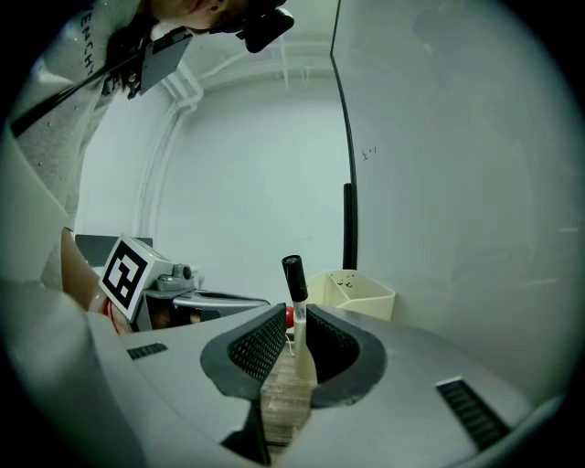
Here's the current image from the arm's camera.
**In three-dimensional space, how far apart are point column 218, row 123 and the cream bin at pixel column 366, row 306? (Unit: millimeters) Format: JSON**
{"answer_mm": 2270}

